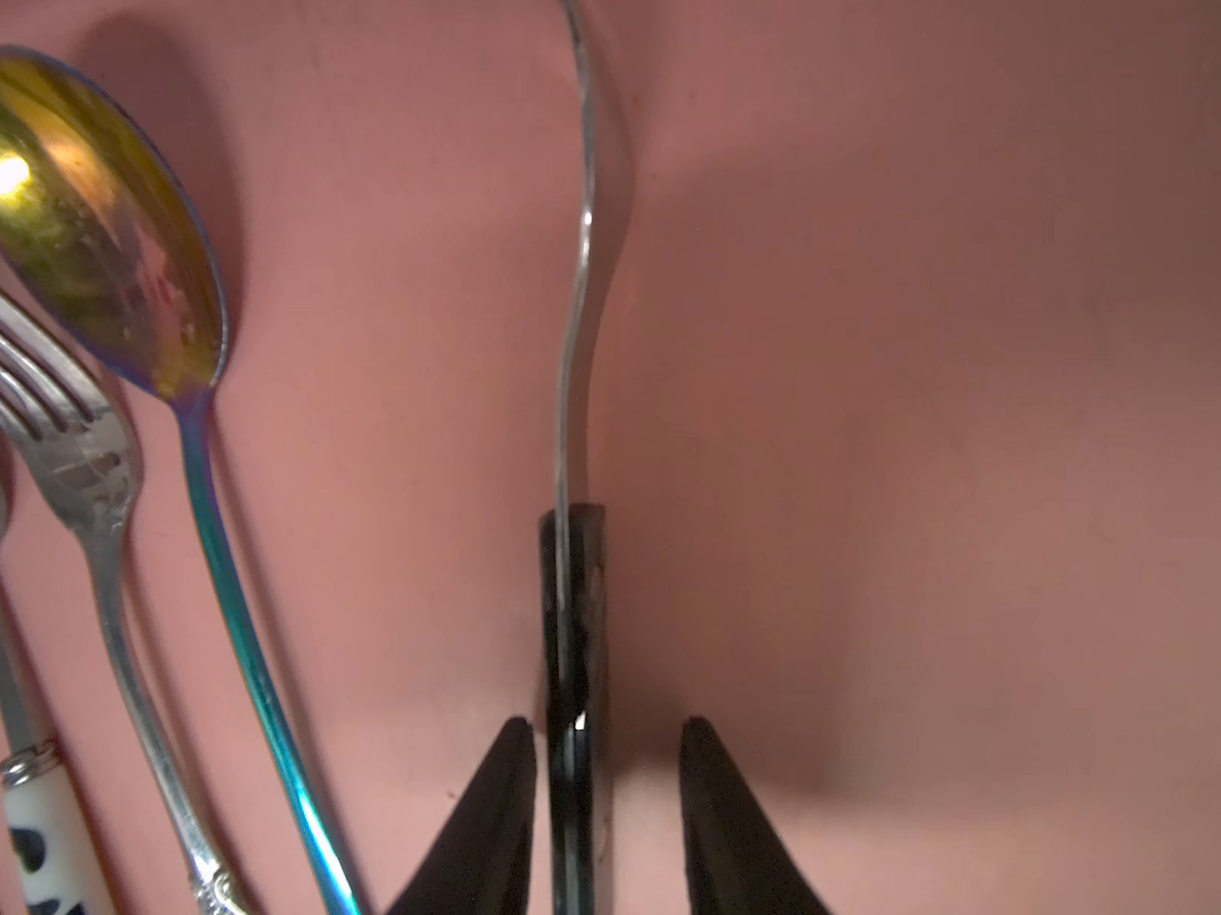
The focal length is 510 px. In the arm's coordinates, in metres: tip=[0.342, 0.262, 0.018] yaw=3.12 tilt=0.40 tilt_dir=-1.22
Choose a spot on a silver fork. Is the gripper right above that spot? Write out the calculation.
Silver fork: pixel (19, 373)
Spot straight below the gripper: (605, 745)
Offset right in the image ≈ -0.119 m
Offset up in the image ≈ 0.063 m
Image right, in the arm's axes = (cos(yaw), sin(yaw)) = (cos(3.12), sin(3.12)) = (-1.000, 0.022)
Image up, in the arm's axes = (-sin(yaw), cos(yaw)) = (-0.022, -1.000)
Move = offset right × image right + offset up × image up = -0.119 × (-1.000, 0.022) + 0.063 × (-0.022, -1.000) = (0.118, -0.066) m
Goal = tip + move = (0.342, 0.262) + (0.118, -0.066) = (0.460, 0.196) m
Distance to move = √(0.118² + (-0.066)²) = 0.135 m
Lined up (within 0.02 m)? 0.135 ≥ 0.02, so no
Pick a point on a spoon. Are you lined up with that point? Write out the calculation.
Spoon: pixel (70, 188)
Spot straight below the gripper: (605, 745)
Offset right in the image ≈ -0.086 m
Offset up in the image ≈ 0.090 m
Image right, in the arm's axes = (cos(yaw), sin(yaw)) = (cos(3.12), sin(3.12)) = (-1.000, 0.022)
Image up, in the arm's axes = (-sin(yaw), cos(yaw)) = (-0.022, -1.000)
Move = offset right × image right + offset up × image up = -0.086 × (-1.000, 0.022) + 0.090 × (-0.022, -1.000) = (0.084, -0.092) m
Goal = tip + move = (0.342, 0.262) + (0.084, -0.092) = (0.426, 0.170) m
Distance to move = √(0.084² + (-0.092)²) = 0.125 m
Lined up (within 0.02 m)? 0.125 ≥ 0.02, so no
